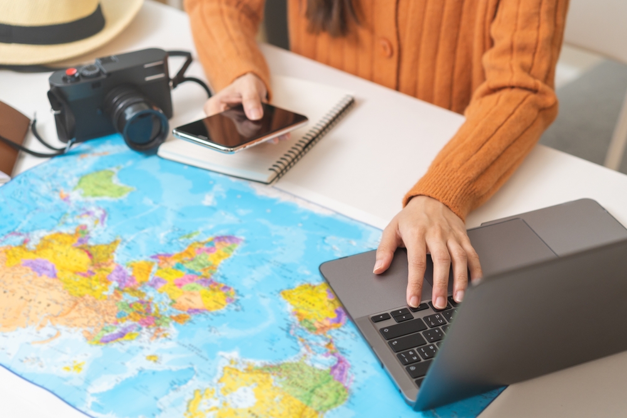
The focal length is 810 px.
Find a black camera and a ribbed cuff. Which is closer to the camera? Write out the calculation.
Black camera: pixel (115, 98), depth ~ 89.5 cm
Ribbed cuff: pixel (446, 190), depth ~ 81.1 cm
Depths: 81.1 < 89.5
Closer to the camera: ribbed cuff
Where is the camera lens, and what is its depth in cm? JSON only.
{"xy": [136, 118], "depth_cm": 88.1}
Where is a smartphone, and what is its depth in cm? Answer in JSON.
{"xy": [239, 128], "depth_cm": 87.5}
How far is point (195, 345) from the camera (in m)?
0.713
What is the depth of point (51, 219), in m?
0.825
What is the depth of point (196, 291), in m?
0.758
